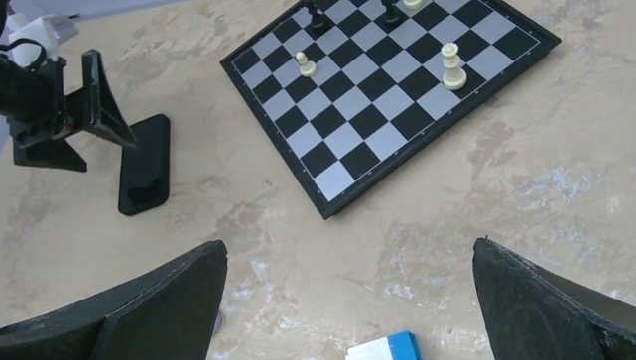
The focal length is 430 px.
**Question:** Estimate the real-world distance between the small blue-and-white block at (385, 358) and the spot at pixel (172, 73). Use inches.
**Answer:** Around 21.5 in.

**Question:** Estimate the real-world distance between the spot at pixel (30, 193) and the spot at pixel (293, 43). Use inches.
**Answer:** Around 18.9 in.

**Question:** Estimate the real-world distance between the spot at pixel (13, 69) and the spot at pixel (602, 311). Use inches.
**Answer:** Around 21.6 in.

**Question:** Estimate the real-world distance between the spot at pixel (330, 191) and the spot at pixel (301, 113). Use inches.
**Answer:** Around 4.7 in.

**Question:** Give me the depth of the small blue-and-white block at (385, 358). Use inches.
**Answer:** Around 14.2 in.

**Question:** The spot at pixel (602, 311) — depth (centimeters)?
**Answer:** Around 7.9 cm.

